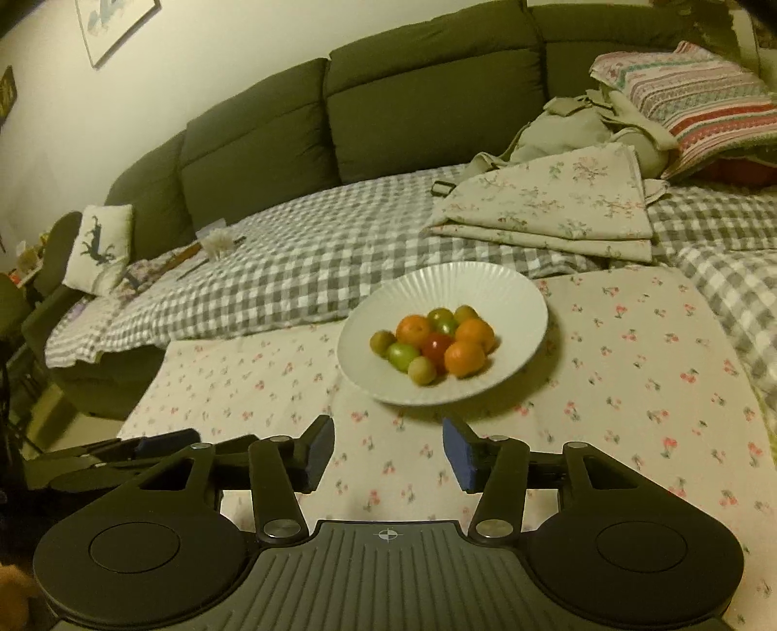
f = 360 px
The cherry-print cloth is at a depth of 10 inches.
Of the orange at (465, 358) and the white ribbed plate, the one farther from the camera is the white ribbed plate.
